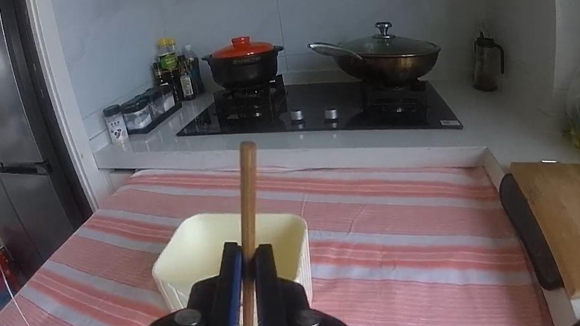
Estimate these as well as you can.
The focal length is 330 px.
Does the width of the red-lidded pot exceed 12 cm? yes
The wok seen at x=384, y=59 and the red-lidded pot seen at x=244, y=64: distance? ~39 cm
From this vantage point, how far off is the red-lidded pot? ~92 cm
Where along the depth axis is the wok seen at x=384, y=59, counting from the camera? ~73 cm
